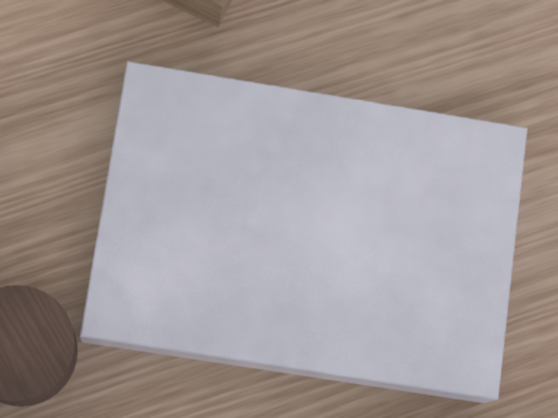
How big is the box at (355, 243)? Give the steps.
Real size ≈ 20.9 cm
Edge pixels: (103, 201), (511, 269)
Size in the image = √((511 - 103)² + (269 - 201)²) = 414 px
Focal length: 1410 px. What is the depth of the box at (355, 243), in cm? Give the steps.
Depth = focal length × real size / size in the image = 1410 × 20.9 / 414 = 71.2 cm
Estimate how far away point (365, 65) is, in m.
0.761
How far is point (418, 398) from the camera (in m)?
0.729
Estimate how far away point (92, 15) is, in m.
0.751
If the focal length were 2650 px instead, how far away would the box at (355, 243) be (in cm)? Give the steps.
Depth = focal length × real size / size in the image = 2650 × 20.9 / 414 = 133.8 cm
